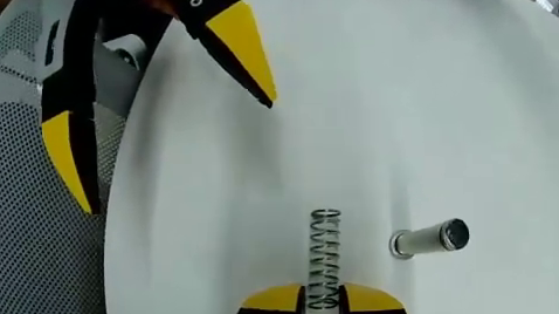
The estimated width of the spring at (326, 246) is 15 millimeters.
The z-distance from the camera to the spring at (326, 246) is 123 millimeters.
